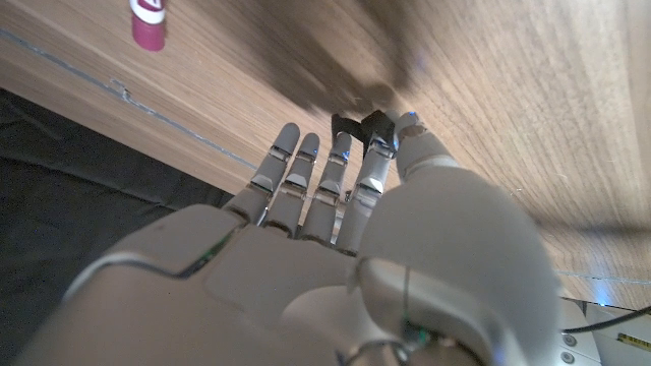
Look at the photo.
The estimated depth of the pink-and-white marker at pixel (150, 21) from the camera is 13.9 centimeters.
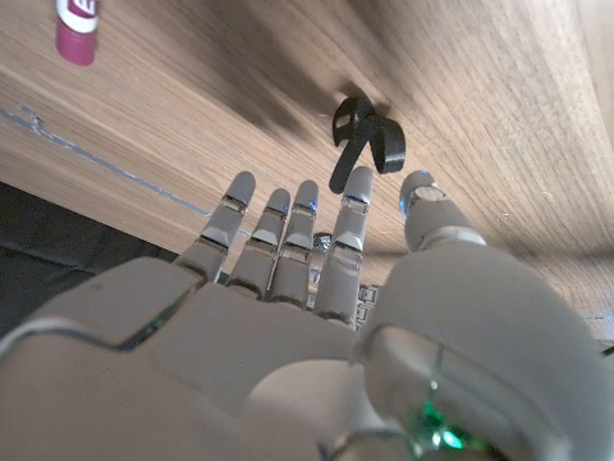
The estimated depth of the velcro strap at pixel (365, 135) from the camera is 16.6 centimeters.
